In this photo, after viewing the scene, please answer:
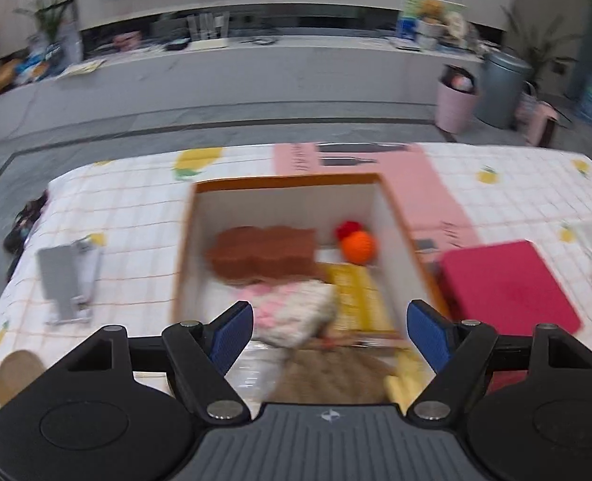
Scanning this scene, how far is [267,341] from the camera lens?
314 millimetres

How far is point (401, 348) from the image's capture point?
335 millimetres

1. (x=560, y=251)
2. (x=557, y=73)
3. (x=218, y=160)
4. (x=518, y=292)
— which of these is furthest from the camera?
(x=557, y=73)

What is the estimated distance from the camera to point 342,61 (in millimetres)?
1568

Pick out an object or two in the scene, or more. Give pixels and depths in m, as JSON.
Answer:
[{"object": "brown sponge", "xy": [264, 255], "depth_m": 0.366}, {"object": "box", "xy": [290, 191], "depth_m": 0.400}, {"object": "counter", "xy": [517, 181], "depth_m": 0.587}, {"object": "red cushion", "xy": [507, 285], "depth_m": 0.273}]

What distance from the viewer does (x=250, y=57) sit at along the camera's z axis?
1517mm

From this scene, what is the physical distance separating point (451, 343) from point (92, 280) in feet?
1.450

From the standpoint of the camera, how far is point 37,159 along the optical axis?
1400 millimetres

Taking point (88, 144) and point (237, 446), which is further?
point (88, 144)

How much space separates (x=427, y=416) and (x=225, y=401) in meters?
0.039

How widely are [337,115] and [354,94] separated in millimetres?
197

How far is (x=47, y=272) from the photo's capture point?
1.179 ft

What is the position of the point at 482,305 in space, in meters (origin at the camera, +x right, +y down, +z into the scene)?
(0.153, 0.056, 0.261)

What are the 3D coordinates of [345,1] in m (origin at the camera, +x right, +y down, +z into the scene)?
(0.236, -1.265, 1.552)

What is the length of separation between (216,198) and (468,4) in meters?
2.068

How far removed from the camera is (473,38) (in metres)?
1.630

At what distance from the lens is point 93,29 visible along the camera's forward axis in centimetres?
148.3

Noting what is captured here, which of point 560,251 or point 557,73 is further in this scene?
point 557,73
